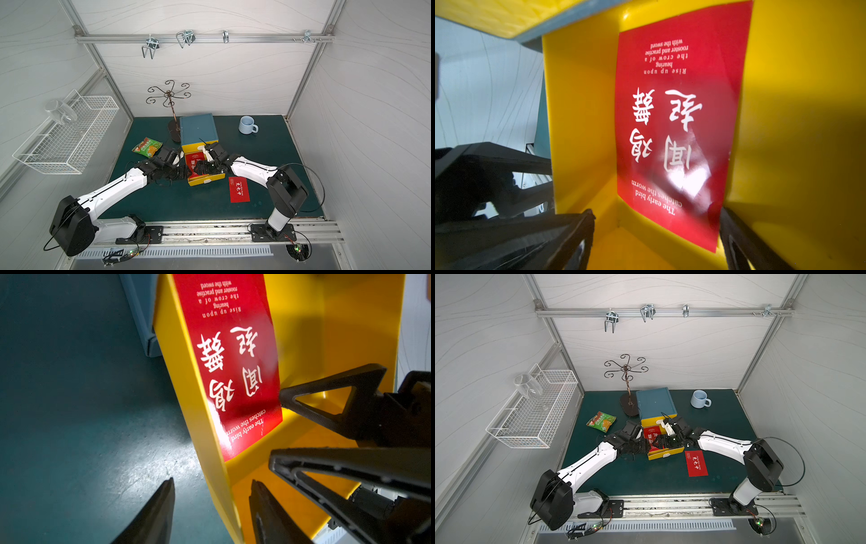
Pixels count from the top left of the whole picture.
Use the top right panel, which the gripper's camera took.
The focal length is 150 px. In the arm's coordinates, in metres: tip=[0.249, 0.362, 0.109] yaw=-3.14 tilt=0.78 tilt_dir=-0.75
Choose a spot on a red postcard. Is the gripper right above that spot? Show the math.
Red postcard: at (675, 130)
Spot straight below the gripper: (669, 207)
Offset right in the picture ≈ 0.009 m
Offset up in the picture ≈ 0.052 m
Picture right, in the arm's axes = (cos(yaw), sin(yaw)) = (cos(-3.14), sin(-3.14)) = (-1.000, -0.002)
Picture up, in the arm's axes = (-sin(yaw), cos(yaw)) = (0.002, -1.000)
Move = offset right × picture right + offset up × picture up = 0.009 × (-1.000, -0.002) + 0.052 × (0.002, -1.000) = (-0.009, -0.052) m
Goal = tip + move = (0.249, 0.362) + (-0.009, -0.052) = (0.240, 0.310) m
Length of the move = √((-0.009)² + (-0.052)²) = 0.053 m
Lined up (within 0.02 m)? 0.053 ≥ 0.02, so no
